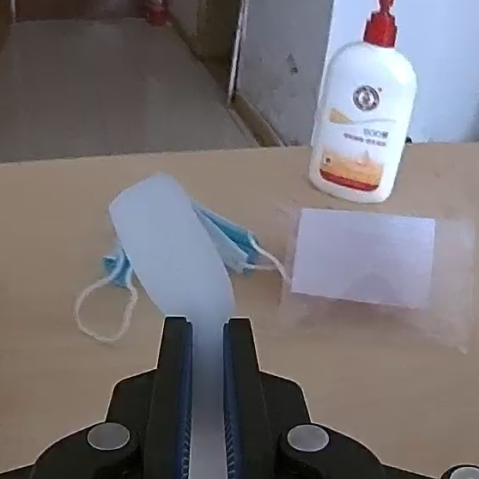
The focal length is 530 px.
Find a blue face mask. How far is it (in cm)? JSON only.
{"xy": [236, 245], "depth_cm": 36.9}
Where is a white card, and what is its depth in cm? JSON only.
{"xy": [351, 257], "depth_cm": 34.0}
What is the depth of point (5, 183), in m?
0.464
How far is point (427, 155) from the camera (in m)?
0.576
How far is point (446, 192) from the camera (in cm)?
50.6
